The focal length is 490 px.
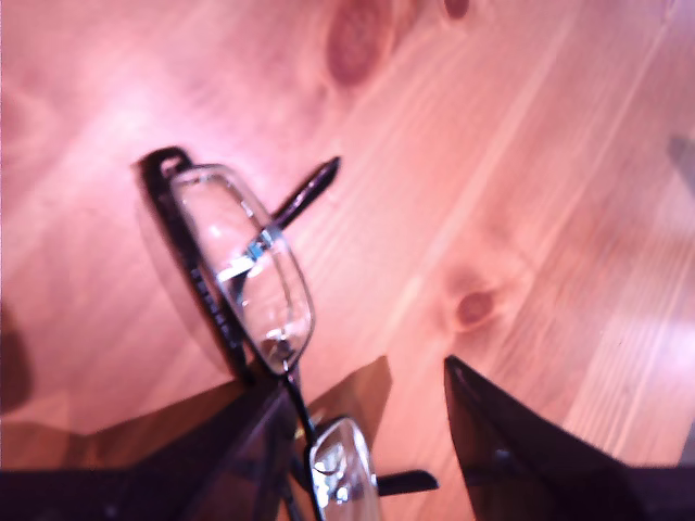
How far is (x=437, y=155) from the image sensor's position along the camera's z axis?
16.0cm

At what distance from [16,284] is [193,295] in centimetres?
3.6

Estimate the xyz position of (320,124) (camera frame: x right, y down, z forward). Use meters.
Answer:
(-0.010, -0.040, 0.139)

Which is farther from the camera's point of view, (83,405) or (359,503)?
(359,503)

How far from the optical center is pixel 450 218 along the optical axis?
16.3cm

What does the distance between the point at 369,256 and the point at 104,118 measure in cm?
7.7

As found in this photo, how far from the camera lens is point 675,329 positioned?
0.23 metres

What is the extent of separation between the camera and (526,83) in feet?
0.59

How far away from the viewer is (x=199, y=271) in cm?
12.0

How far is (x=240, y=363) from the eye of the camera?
0.13 m

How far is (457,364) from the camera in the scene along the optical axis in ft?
0.41

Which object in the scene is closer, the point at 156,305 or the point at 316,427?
the point at 156,305

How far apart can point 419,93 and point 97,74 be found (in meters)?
0.09

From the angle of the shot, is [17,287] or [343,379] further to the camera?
[343,379]

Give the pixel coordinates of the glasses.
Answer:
(243,266)

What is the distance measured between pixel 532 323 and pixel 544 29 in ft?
0.36

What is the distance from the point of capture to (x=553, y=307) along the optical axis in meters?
0.19

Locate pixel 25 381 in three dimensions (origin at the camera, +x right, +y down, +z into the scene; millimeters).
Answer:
(-70, 24, 105)
